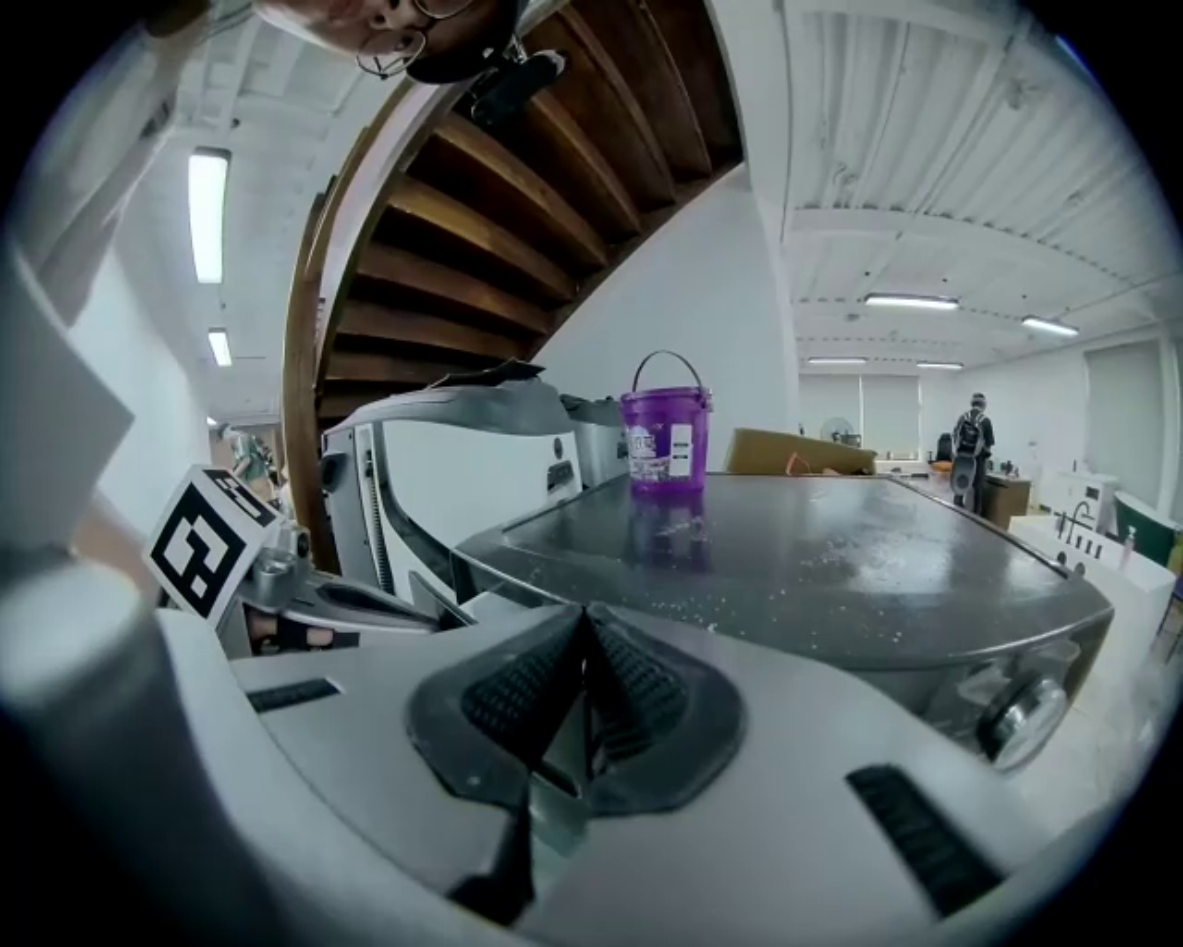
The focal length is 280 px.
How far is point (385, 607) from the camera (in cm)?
17.1
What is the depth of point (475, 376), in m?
0.633
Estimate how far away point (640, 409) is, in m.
0.449
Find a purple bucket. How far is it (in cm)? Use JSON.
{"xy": [662, 418], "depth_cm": 43.3}
